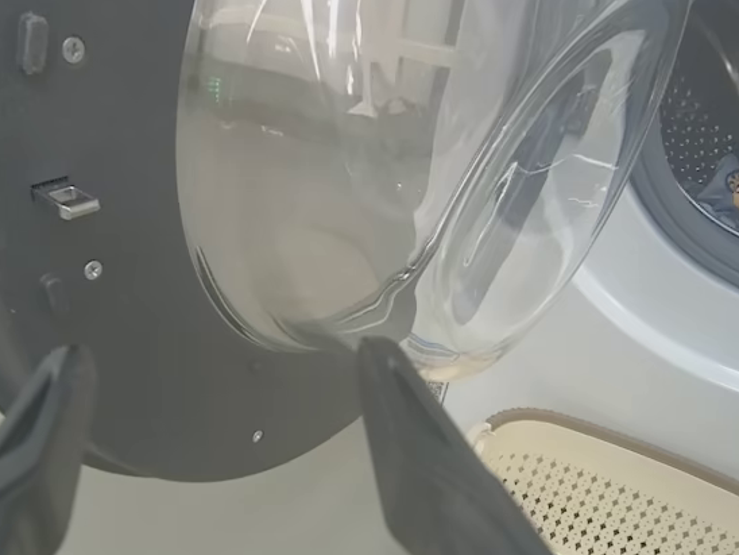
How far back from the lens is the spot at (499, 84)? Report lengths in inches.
10.6 inches or so.
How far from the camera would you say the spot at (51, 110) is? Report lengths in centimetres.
I'd estimate 18.3 centimetres.
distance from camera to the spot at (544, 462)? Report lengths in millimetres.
666 millimetres, roughly.
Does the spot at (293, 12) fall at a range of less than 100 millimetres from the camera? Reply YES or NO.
NO
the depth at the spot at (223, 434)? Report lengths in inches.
About 13.3 inches from the camera.
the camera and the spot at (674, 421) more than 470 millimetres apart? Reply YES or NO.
YES
